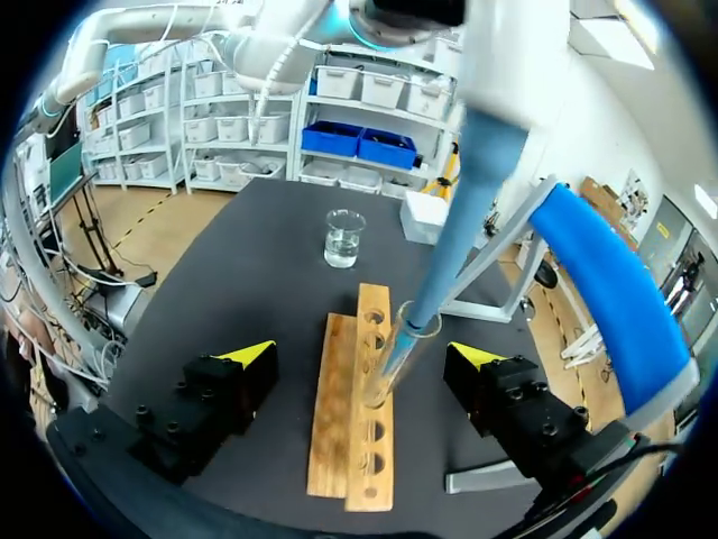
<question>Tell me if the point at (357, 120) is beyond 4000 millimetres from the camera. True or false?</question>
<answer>false</answer>
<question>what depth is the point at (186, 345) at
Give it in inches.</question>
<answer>Roughly 9.6 inches.</answer>
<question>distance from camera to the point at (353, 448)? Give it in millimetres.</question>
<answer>Approximately 142 millimetres.</answer>
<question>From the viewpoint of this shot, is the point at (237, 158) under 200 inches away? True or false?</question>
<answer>true</answer>
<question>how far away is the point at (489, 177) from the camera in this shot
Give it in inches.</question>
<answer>Approximately 2.4 inches.</answer>
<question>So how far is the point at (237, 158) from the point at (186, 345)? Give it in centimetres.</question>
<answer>About 218.5 centimetres apart.</answer>
